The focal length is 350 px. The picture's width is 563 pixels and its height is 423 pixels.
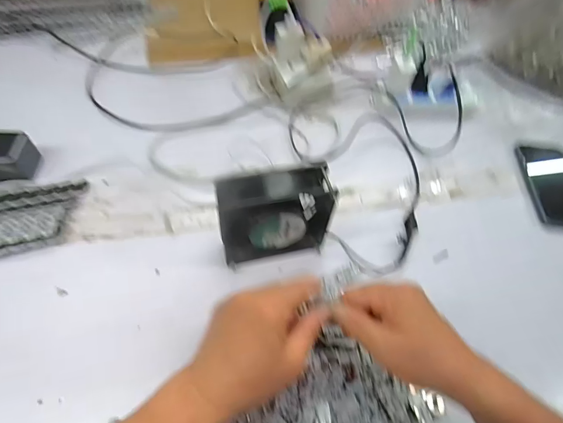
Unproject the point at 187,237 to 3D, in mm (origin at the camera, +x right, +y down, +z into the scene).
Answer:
(-118, 32, 439)

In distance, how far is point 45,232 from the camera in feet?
1.342

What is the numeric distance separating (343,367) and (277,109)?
39.6 centimetres

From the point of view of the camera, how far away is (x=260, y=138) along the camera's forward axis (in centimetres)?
52.1

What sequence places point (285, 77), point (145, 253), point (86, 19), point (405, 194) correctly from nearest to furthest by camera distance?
point (145, 253), point (405, 194), point (285, 77), point (86, 19)

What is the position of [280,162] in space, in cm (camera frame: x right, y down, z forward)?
(-0.2, -7.0, 50.2)

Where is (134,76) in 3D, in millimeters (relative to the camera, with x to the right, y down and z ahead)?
(-256, -236, 612)

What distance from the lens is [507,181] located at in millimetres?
531

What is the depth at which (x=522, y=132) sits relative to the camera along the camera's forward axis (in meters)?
0.588

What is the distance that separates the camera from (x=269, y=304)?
0.256 metres

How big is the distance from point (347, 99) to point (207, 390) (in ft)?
1.707

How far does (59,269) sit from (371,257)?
1.194 ft

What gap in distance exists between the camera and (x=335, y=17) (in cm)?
66.6

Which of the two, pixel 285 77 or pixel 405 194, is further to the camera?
pixel 285 77

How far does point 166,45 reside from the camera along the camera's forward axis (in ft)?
2.155

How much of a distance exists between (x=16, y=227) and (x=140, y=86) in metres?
0.310

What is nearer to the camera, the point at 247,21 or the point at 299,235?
the point at 299,235

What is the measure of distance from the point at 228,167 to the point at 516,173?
430 mm

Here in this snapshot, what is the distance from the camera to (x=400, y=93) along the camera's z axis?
58.8 cm

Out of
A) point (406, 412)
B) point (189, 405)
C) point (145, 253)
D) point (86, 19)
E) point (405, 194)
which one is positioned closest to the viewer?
point (189, 405)

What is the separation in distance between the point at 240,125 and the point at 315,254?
0.240m

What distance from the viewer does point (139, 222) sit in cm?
44.4

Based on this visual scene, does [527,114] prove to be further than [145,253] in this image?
Yes
